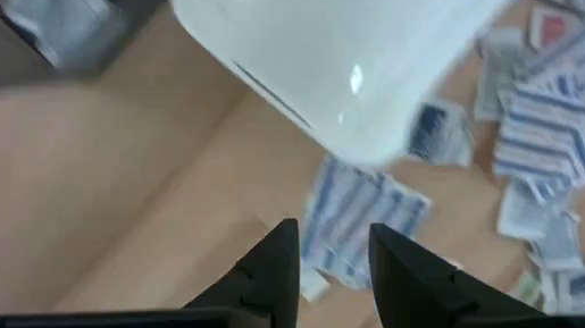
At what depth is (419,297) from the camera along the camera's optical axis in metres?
0.070

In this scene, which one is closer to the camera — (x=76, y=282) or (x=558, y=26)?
(x=558, y=26)

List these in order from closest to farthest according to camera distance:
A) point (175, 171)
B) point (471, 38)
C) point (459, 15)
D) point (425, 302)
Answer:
point (425, 302) < point (471, 38) < point (459, 15) < point (175, 171)

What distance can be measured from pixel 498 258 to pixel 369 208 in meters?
0.113

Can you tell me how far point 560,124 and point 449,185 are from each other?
0.088 meters

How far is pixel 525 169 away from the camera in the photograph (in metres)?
0.262

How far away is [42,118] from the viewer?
26.5 cm

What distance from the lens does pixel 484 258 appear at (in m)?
0.284

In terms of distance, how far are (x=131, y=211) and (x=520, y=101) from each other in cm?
29.3

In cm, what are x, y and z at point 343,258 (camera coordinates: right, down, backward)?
(3.9, 7.3, -28.0)

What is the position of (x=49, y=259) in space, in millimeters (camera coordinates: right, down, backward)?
(-187, 74, -285)

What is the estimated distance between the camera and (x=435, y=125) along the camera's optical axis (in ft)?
0.867

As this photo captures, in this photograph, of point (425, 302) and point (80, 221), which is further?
point (80, 221)

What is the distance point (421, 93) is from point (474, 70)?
0.078 m

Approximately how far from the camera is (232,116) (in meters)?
0.264

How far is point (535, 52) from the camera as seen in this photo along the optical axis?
0.823 feet

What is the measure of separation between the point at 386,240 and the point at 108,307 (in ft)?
0.921

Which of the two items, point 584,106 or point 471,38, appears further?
point 584,106

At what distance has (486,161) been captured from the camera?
0.269 metres

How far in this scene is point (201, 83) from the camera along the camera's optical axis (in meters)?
0.259

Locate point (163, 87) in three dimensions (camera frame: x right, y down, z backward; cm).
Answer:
(-9.0, -5.3, -26.0)

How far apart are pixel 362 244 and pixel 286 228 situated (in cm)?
19.2

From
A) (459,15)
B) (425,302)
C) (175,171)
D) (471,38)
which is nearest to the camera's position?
(425,302)
